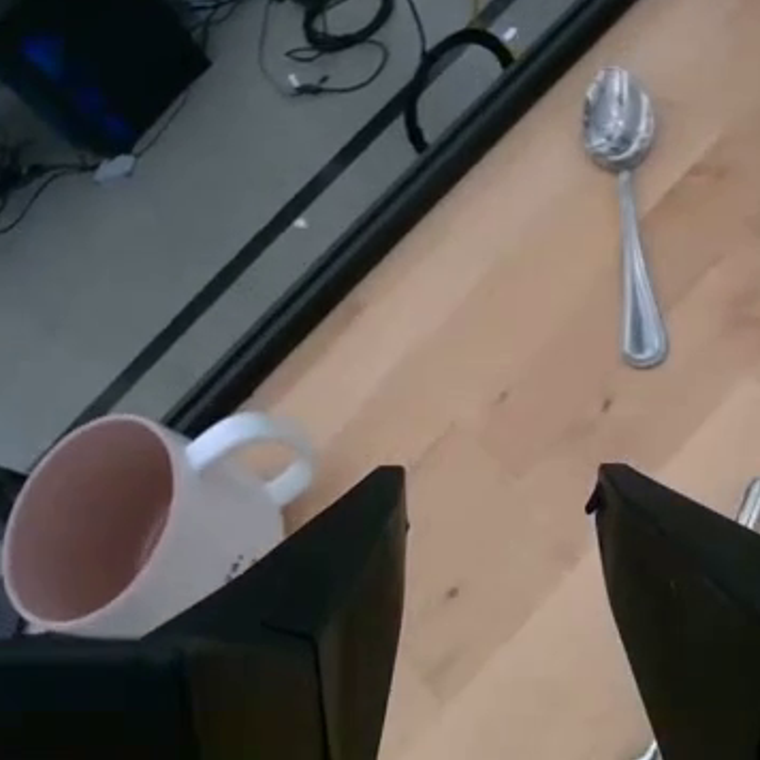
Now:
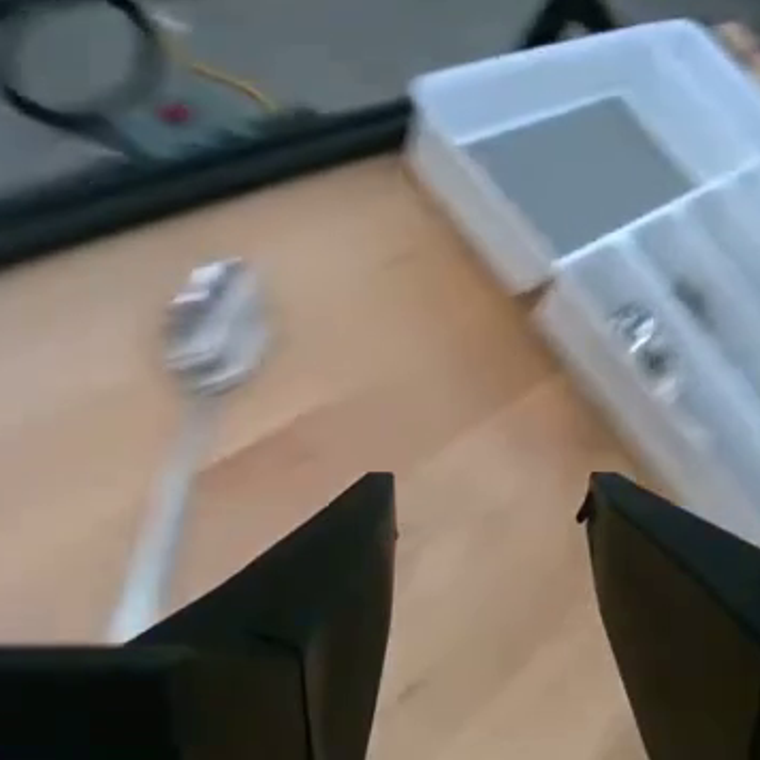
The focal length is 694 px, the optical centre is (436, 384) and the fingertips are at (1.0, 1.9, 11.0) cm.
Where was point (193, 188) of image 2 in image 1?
[555, 54]
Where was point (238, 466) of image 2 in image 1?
[670, 203]
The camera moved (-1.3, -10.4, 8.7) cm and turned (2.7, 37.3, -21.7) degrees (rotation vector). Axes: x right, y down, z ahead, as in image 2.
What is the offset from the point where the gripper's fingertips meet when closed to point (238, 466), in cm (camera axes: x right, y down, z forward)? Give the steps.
In image 1: (670, 203)
Lens distortion: small
Without the rotation = (670, 203) rotated by (-2.7, -37.3, 21.7) degrees = (257, 252)
Disparity in y = 252 − 466 = -214 px
Pixels from centre = 252 − 384 = -132 px
Depth = (focal length × move down − pixels from centre × move ahead) / disparity = (694 × (-10.4) − (-132) × 8.7) / (-214) = (-7217.6 − (-1148.4)) / (-214) = -6069.2 / (-214) = 28.4 cm
Right of the camera = (x − centre x) × depth / focal length = (238 − 436) × 28.4 / 694 = -8.1 cm
Down from the camera = (y − centre y) × depth / focal length = (466 − 384) × 28.4 / 694 = 3.4 cm
Offset = (right, down, depth) − fingertips = (-8.1, 3.4, 28.4) − (1.0, 1.9, 11.0) = (-9.1, 1.5, 17.4) cm
Between the fingers? no
